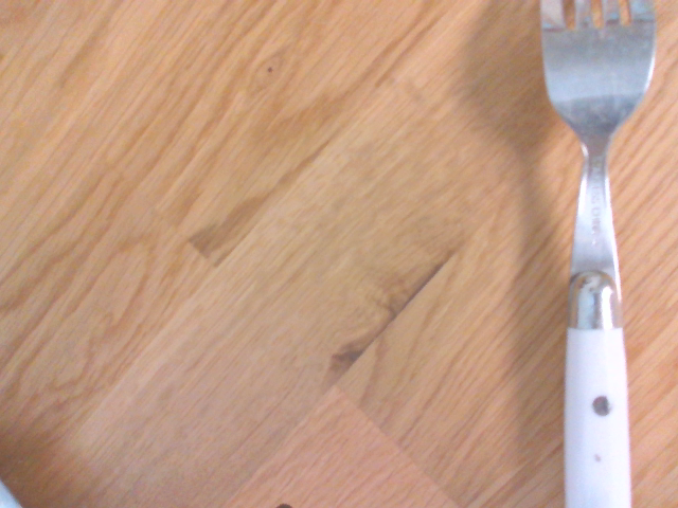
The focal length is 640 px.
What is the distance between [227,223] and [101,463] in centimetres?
8.2

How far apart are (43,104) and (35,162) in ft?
0.061

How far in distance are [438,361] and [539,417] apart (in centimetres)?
3.1

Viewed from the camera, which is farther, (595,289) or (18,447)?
(18,447)

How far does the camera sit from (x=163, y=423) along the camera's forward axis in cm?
19.4

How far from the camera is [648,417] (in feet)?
0.572

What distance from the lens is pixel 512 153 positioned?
184 mm

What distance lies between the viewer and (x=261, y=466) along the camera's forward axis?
0.189m

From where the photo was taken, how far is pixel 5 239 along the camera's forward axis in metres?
0.204

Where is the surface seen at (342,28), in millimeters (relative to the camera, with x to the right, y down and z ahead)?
(1, -66, 193)

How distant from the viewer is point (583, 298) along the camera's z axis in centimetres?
16.6

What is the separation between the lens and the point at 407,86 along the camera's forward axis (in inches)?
7.44

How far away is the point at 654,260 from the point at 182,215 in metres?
0.136

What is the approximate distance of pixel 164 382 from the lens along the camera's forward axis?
0.637 feet

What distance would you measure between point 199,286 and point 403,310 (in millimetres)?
62

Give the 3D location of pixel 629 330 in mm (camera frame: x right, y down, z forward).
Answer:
(79, 23, 176)

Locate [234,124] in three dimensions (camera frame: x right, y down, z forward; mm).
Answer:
(-32, -38, 195)

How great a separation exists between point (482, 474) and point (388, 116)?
0.346 ft

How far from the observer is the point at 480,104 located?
0.610 feet

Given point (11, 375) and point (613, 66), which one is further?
point (11, 375)
